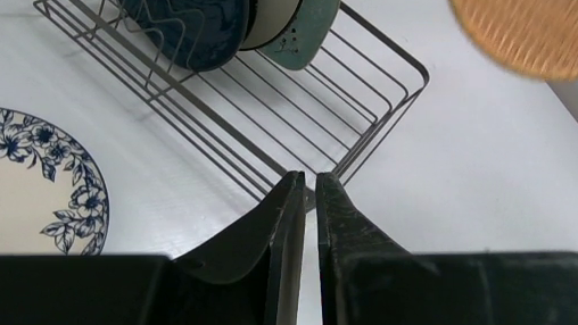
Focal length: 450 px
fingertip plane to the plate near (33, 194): 11 centimeters.
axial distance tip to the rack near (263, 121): 26 centimeters.
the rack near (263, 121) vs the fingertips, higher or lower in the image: Higher.
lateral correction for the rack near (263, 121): Left.
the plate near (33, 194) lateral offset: Left 24 centimeters.
